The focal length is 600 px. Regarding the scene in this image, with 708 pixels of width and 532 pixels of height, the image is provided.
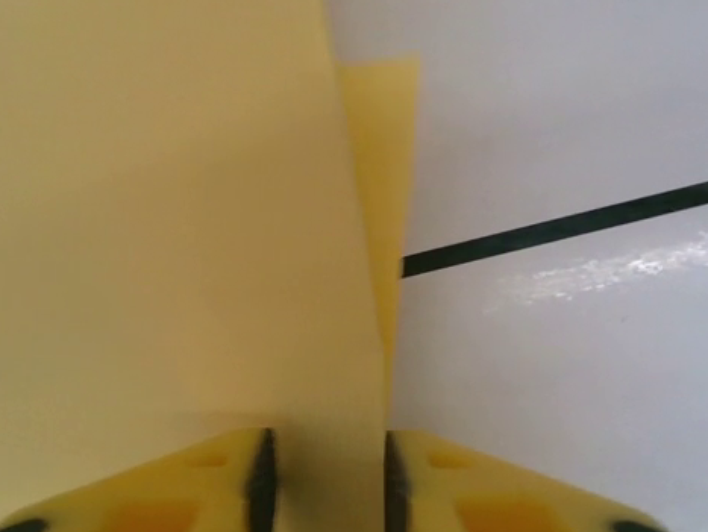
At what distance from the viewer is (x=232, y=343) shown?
0.115m

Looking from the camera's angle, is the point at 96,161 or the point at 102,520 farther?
the point at 96,161

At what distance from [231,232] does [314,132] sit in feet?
0.083

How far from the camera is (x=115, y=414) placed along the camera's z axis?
0.386 feet

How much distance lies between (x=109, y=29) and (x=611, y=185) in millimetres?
103

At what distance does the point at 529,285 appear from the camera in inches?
4.45

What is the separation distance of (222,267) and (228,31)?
47 millimetres

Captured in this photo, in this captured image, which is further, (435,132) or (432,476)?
(435,132)

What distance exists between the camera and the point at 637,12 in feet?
0.368

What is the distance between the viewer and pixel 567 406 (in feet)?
0.368

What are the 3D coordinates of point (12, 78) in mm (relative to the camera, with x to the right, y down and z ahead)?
(-72, -40, 121)

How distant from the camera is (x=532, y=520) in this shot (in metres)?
0.073

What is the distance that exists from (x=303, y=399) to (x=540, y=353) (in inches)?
1.75

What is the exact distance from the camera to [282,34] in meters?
0.117

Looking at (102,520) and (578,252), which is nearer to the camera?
(102,520)

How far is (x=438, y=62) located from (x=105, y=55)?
6.8cm

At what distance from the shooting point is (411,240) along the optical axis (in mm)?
115

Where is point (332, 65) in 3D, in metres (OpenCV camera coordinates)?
(-0.004, -0.039, 0.116)

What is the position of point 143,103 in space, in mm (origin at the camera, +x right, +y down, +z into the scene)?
(-43, -33, 118)

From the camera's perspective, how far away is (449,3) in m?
0.115

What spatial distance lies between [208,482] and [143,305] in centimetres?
5.4
